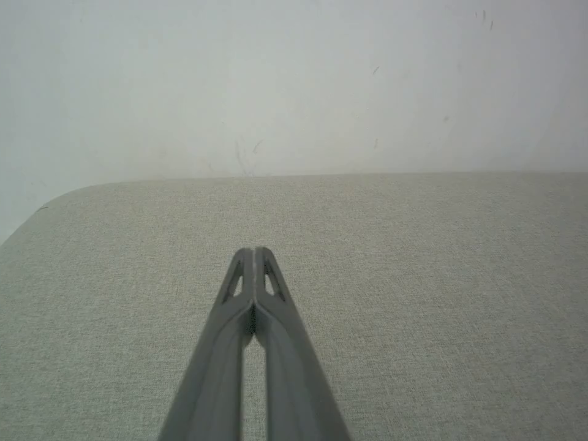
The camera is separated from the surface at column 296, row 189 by 38.2 cm.
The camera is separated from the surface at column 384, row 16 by 47.2 cm.
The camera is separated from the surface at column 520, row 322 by 22.9 cm.
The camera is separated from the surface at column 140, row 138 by 52.6 cm.
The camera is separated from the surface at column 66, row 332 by 21.9 cm.
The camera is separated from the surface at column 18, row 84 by 44.3 cm.
